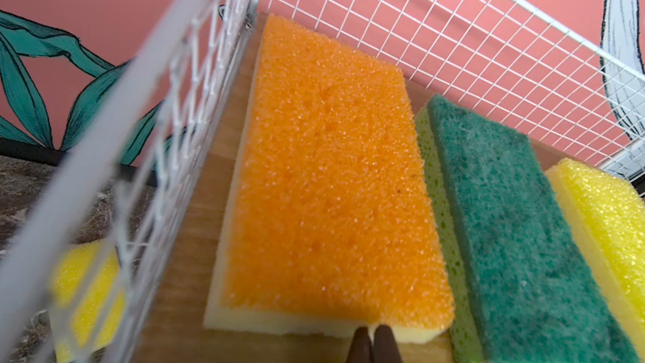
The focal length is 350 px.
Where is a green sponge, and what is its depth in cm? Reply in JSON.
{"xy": [537, 331], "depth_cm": 11.4}
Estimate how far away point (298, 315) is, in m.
0.09
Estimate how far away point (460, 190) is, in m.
0.14
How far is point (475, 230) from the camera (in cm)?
13.0
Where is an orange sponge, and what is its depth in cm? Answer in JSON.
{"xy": [327, 254], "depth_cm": 9.7}
